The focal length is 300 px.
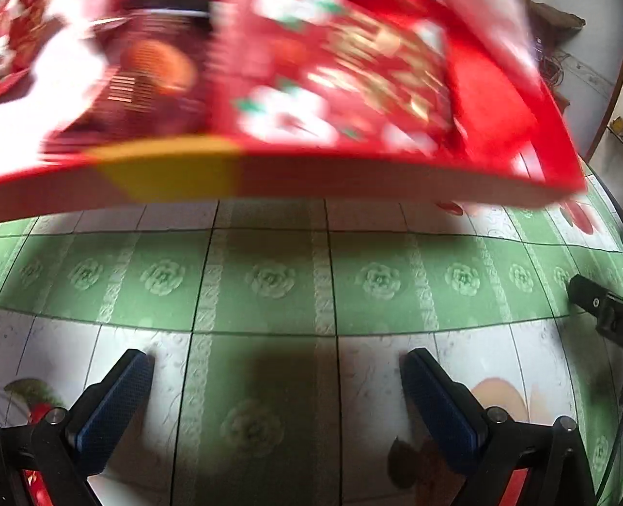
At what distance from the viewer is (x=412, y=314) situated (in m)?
0.13

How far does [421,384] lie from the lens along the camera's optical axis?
94mm

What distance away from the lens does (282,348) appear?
0.12 meters

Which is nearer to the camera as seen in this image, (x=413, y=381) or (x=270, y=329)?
(x=413, y=381)

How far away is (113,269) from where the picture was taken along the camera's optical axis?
0.13 m

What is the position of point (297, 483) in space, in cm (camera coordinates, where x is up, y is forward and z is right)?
(-8.1, 8.3, -0.2)

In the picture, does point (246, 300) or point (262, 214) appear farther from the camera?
point (262, 214)

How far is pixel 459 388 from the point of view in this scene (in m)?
0.08

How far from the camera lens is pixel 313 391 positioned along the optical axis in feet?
0.35

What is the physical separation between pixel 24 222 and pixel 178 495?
21.4 cm

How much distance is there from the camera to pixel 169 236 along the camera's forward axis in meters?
0.15

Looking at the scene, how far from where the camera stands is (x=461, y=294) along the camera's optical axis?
140 mm

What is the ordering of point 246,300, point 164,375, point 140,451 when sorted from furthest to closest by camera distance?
point 246,300 → point 164,375 → point 140,451

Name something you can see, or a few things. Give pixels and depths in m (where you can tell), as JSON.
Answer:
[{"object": "green fruit-print tablecloth", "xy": [271, 281], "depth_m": 0.135}, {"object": "red tray", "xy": [412, 177]}]

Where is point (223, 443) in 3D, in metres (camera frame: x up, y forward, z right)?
(-0.069, 0.089, -0.030)

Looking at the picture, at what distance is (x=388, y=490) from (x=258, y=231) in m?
0.14

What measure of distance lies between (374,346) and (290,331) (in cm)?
3.6

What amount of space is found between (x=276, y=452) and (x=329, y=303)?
0.220ft
